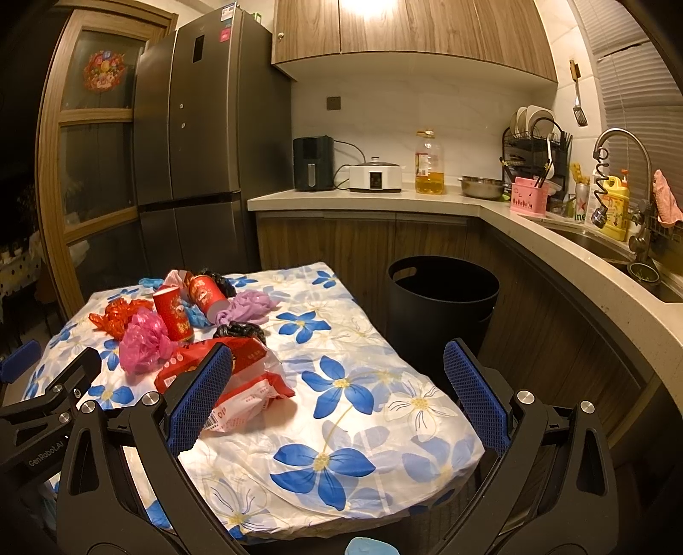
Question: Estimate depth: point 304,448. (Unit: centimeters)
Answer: 23.6 cm

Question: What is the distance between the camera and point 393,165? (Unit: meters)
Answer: 1.186 m

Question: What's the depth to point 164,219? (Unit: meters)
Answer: 1.082 m

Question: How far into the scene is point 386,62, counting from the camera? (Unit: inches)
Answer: 40.6 in

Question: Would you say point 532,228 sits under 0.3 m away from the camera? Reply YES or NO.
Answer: NO

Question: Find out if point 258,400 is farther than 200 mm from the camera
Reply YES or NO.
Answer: YES

